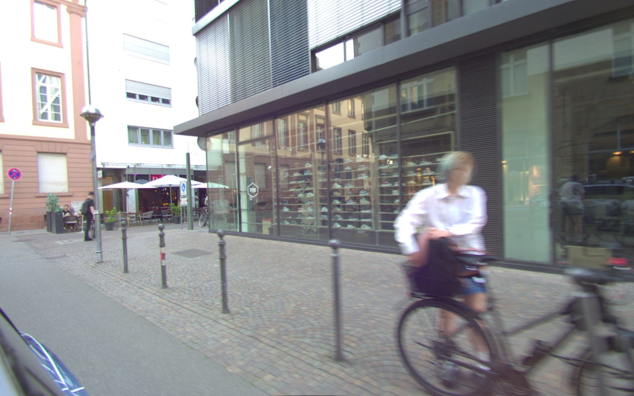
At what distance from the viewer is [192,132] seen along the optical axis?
12592 mm

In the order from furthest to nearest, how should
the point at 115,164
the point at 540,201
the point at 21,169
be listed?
1. the point at 115,164
2. the point at 21,169
3. the point at 540,201

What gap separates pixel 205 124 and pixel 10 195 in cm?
1324

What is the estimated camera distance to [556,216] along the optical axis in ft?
16.9

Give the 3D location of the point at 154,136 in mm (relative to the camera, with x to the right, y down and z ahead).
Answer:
(-10908, -4105, 22829)

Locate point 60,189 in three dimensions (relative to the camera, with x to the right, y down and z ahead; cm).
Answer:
(-1423, -38, 1864)

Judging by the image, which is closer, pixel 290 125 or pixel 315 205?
pixel 315 205

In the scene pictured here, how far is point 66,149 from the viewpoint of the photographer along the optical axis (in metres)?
18.7

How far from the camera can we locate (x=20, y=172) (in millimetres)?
17240

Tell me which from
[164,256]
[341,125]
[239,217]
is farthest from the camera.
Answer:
[239,217]

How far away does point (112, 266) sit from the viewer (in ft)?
25.4

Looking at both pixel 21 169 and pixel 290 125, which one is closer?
pixel 290 125

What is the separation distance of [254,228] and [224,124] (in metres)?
3.72

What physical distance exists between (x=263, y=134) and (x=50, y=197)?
11.8 metres

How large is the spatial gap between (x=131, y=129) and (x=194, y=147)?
4217mm

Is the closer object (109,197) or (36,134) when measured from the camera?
(36,134)

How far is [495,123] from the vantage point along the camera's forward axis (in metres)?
5.75

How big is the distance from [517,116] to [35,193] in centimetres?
2195

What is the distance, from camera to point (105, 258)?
28.4 ft

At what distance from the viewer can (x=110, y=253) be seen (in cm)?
956

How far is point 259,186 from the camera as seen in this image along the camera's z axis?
12450 mm

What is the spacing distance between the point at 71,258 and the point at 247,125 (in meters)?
6.45

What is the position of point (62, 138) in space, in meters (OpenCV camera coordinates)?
(-14.08, -3.20, 18.57)
